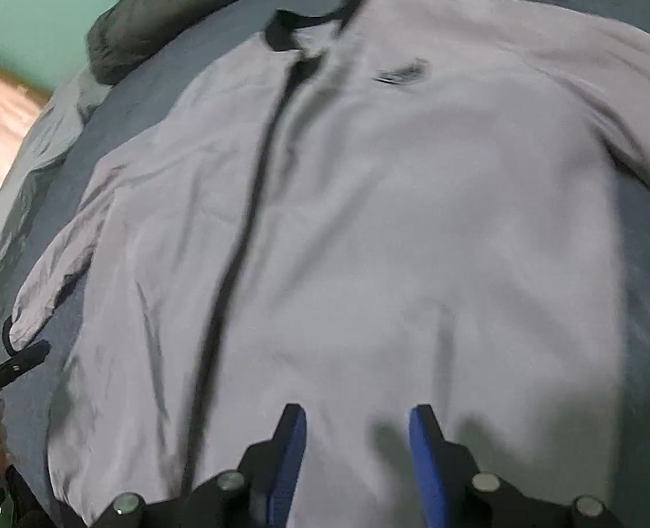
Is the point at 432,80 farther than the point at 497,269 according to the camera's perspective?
Yes

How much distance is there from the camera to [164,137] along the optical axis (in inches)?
16.11

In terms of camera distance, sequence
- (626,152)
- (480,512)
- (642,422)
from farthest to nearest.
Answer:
1. (626,152)
2. (642,422)
3. (480,512)

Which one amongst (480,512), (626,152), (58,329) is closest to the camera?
(480,512)

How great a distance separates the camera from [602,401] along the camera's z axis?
0.352 ft

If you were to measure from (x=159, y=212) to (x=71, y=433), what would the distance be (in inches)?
9.49

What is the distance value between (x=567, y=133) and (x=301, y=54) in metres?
0.297

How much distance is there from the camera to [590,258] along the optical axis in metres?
0.131

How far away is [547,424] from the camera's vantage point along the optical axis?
4.43 inches

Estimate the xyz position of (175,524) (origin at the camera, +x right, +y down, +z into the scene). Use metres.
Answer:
(-0.036, 0.056, 0.058)

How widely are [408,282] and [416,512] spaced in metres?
0.113

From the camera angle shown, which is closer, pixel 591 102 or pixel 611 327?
pixel 611 327

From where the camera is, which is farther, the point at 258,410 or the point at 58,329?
the point at 58,329

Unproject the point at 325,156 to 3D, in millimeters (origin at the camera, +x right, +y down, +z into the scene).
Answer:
(-1, -80, 256)

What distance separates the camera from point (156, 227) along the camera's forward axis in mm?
321

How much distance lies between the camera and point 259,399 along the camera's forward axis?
0.613 feet

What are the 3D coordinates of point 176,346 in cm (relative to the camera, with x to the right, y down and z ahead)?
(-11.2, 5.8, 24.2)

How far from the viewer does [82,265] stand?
0.417 m

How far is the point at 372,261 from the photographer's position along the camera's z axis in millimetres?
195

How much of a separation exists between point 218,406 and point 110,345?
0.165 m

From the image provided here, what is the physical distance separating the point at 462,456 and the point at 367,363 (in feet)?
0.298

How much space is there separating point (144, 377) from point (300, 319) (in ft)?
0.496

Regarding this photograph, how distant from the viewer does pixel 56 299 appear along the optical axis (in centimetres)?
43.7
